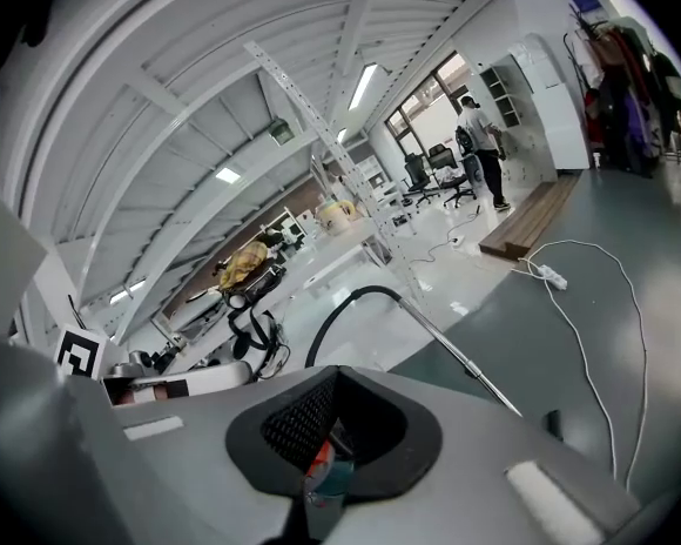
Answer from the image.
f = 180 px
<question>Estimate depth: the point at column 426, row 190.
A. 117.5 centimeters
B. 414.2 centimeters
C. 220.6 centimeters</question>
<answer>B</answer>
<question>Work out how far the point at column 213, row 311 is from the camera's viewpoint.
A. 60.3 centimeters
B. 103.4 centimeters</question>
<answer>B</answer>
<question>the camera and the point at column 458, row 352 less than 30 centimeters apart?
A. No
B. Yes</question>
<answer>A</answer>
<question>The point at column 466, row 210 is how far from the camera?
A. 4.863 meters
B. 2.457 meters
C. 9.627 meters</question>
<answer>B</answer>
